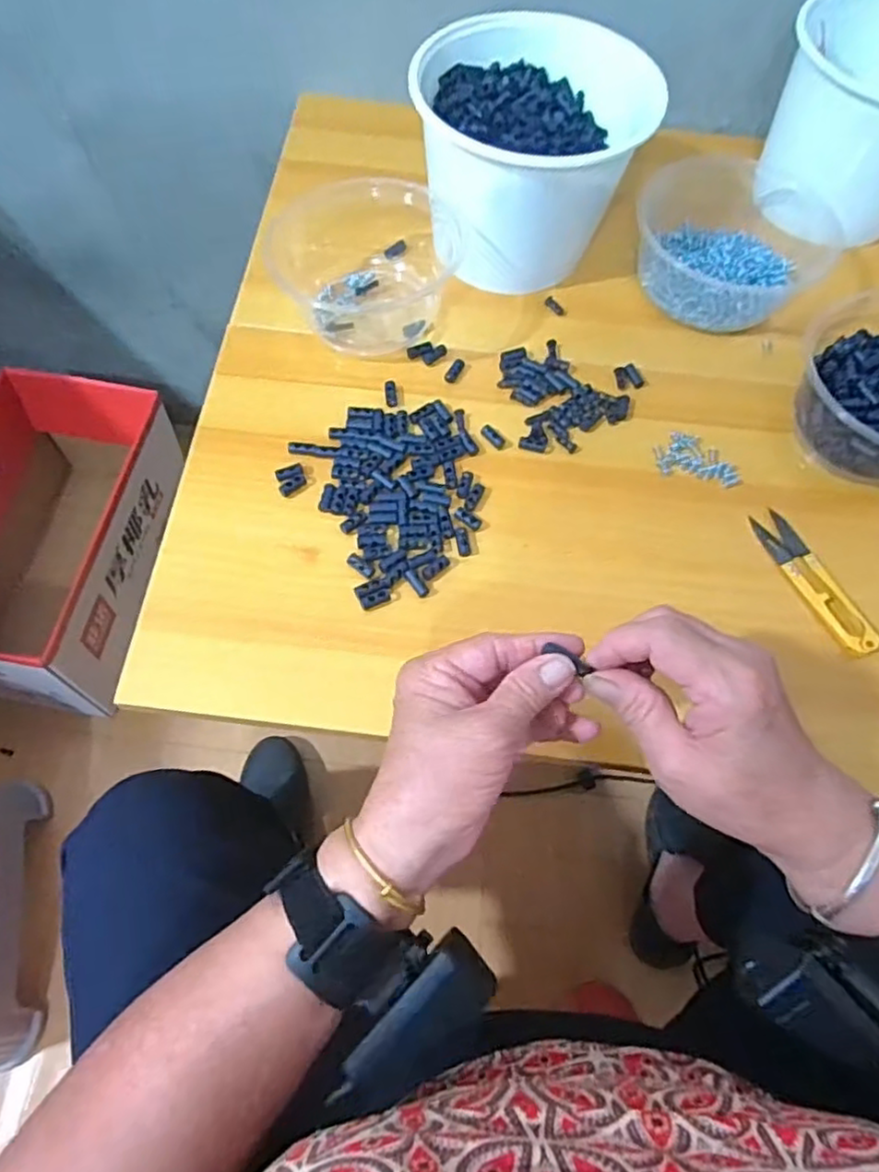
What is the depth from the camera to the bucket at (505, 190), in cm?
48.2
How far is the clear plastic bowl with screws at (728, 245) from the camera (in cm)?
50.7
